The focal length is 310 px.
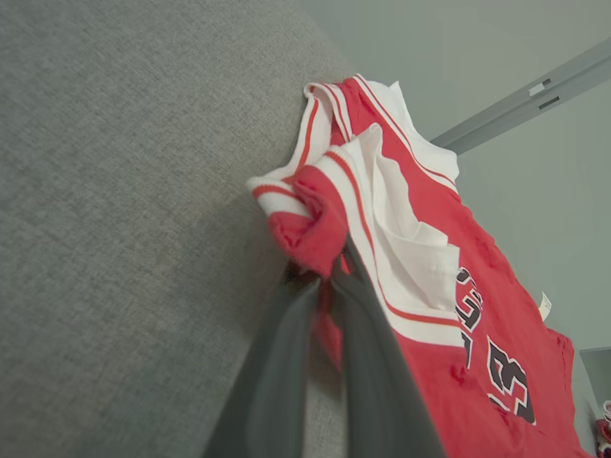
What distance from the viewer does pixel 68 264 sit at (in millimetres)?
90

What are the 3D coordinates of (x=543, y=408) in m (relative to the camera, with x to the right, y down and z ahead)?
(0.195, 0.148, 0.245)

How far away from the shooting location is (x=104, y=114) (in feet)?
0.36

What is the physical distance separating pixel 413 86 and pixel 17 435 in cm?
65.2

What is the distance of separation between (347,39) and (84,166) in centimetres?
56.6

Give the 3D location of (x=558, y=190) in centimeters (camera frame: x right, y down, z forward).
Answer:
(53.6, -8.1, 62.9)

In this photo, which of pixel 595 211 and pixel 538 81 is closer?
pixel 538 81

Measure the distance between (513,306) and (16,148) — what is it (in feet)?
1.19

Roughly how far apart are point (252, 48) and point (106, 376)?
17.6 centimetres

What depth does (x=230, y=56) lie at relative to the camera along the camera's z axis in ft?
0.54

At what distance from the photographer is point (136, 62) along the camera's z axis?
12.5 cm

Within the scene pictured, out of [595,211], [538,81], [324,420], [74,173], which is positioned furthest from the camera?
[595,211]

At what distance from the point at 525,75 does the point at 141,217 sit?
0.64m

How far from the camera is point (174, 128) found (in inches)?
4.96

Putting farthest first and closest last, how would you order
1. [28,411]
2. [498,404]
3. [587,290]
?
[587,290] → [498,404] → [28,411]

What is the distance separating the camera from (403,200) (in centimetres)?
19.0

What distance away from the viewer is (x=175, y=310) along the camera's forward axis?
4.14 inches

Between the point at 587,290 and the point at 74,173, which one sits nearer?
the point at 74,173

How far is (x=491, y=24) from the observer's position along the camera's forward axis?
0.46 meters

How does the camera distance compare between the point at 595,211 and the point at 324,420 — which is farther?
the point at 595,211

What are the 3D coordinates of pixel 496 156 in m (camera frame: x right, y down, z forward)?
(0.394, -0.150, 0.620)

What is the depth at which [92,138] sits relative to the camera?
0.10 meters

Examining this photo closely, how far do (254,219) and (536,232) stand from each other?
82.0 cm
